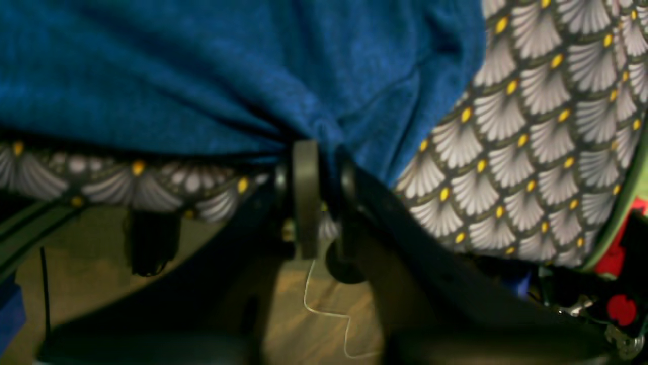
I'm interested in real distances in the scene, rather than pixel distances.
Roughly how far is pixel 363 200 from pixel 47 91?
103 mm

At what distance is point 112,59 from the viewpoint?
88mm

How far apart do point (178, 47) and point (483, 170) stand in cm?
14.5

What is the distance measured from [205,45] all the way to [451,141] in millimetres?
113

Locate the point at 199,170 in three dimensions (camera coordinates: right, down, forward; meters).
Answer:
(-0.049, -0.005, 0.109)

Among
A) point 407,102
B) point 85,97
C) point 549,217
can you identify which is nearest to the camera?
point 85,97

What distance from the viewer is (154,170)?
10.5 centimetres

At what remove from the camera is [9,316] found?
0.803 ft

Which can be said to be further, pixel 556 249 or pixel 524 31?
pixel 556 249

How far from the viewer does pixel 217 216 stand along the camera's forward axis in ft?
0.383

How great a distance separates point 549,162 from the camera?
15.2 centimetres

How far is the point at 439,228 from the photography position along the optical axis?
0.143 meters

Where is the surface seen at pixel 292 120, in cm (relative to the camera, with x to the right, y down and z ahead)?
(-1.1, -2.2, 9.9)

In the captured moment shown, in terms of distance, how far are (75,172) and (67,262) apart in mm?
875

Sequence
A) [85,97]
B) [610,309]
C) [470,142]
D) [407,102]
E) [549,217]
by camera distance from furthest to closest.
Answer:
[610,309]
[549,217]
[470,142]
[407,102]
[85,97]

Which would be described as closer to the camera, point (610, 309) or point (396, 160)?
point (396, 160)

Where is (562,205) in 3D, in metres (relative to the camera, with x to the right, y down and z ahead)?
(0.141, 0.013, 0.163)

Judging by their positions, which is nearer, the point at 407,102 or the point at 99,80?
the point at 99,80

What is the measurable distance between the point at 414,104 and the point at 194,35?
8.4cm

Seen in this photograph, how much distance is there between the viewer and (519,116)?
140mm

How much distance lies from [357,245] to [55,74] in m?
0.108

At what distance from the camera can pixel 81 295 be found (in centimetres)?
74.7

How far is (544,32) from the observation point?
0.422 feet
